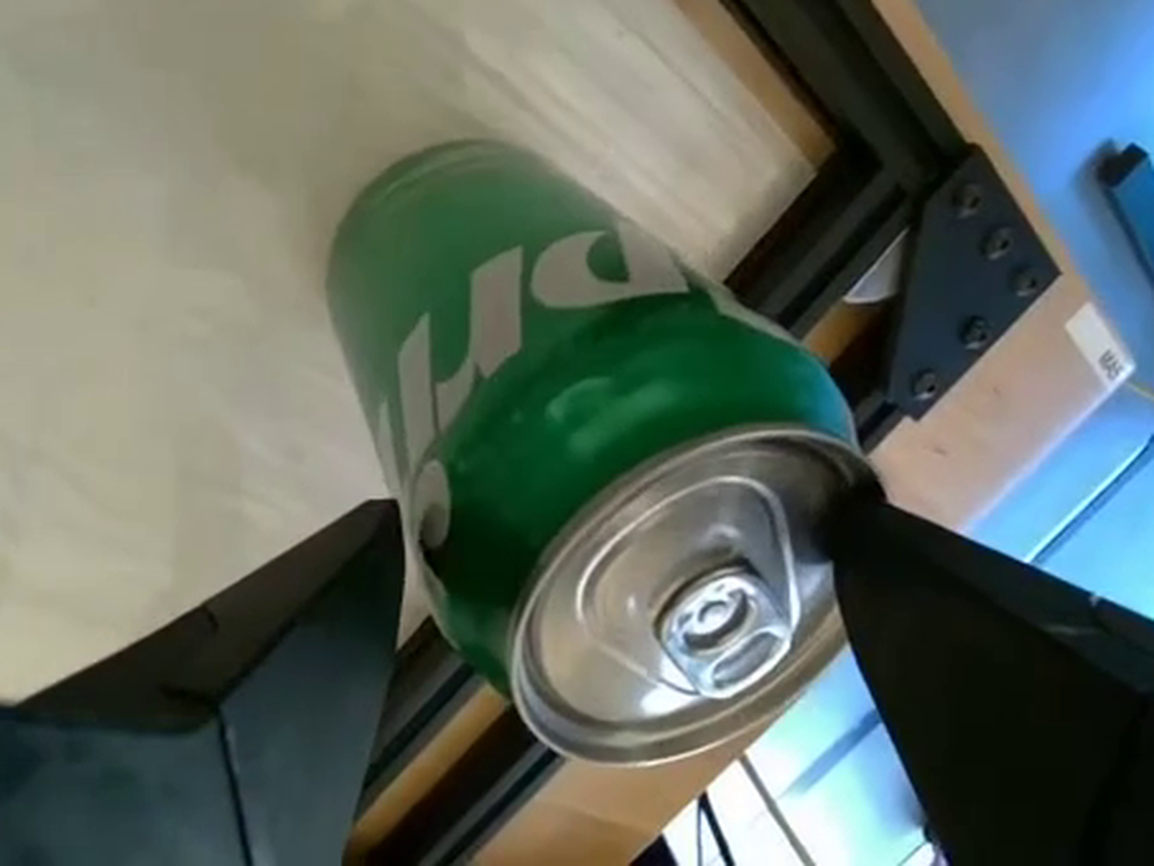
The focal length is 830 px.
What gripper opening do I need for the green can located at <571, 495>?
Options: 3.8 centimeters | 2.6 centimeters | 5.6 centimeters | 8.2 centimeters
5.6 centimeters
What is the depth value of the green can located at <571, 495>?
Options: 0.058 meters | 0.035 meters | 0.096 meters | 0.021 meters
0.096 meters
